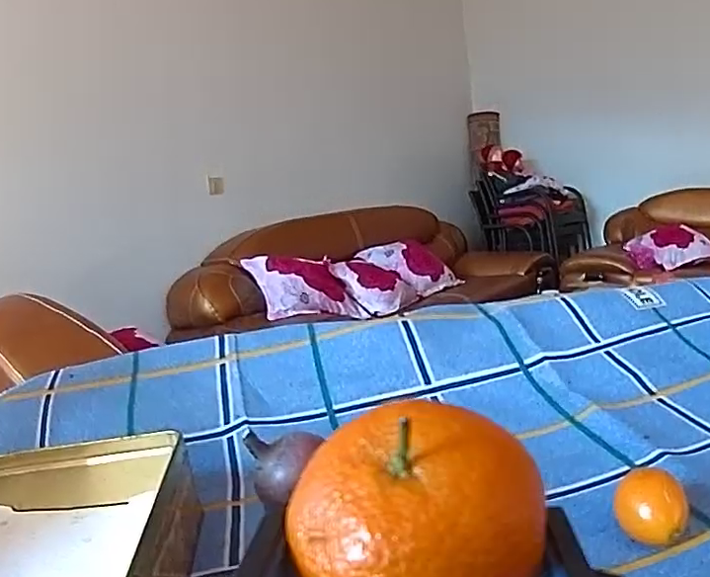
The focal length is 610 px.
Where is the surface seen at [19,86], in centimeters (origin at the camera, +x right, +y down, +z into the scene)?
(-148.1, -92.7, 226.7)

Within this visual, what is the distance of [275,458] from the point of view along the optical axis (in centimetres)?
32.2

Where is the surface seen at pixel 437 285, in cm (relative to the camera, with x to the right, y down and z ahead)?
(42.7, -2.0, 310.8)

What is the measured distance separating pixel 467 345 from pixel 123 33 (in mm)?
2795

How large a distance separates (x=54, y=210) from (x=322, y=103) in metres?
1.768

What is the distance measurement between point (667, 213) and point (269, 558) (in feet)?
13.123

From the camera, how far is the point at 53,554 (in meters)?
0.297

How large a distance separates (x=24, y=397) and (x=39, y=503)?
5.44 inches

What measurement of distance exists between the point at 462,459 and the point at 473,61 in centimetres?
504.8

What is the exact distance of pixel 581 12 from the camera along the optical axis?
13.233 ft

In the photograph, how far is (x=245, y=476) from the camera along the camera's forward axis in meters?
0.388

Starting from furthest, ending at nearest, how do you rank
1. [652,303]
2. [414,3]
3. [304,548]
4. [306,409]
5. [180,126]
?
[414,3] → [180,126] → [652,303] → [306,409] → [304,548]

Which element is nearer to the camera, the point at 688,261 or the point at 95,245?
the point at 95,245

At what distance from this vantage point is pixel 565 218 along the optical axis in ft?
13.156

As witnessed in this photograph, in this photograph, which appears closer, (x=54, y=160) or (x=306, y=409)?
(x=306, y=409)

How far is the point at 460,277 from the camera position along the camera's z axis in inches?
136.49

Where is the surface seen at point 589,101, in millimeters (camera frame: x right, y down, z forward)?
(1694, -1440, 4115)

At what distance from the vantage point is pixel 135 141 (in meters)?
2.711

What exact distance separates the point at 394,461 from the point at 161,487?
0.715ft

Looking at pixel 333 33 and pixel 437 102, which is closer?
pixel 333 33

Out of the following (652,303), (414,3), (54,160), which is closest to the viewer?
(652,303)

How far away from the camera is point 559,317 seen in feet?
1.669

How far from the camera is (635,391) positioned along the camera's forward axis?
41.5 centimetres
